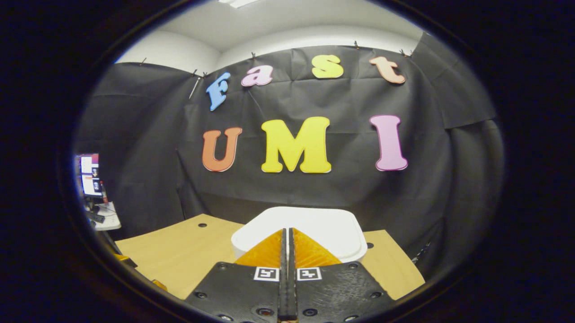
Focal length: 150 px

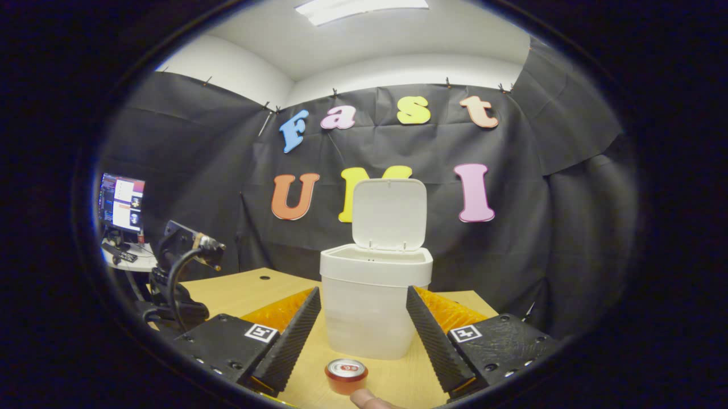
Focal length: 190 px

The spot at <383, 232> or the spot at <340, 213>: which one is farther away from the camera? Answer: The spot at <340, 213>.
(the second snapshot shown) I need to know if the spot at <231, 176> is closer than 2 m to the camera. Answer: Yep.
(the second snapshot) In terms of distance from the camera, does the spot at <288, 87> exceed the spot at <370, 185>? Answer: Yep.
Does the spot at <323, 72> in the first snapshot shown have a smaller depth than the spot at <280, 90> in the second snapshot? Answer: Yep.
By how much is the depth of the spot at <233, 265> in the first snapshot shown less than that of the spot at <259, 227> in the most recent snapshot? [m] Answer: 0.891 m.
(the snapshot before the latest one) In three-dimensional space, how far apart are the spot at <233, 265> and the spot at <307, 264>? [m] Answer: Approximately 0.051 m.
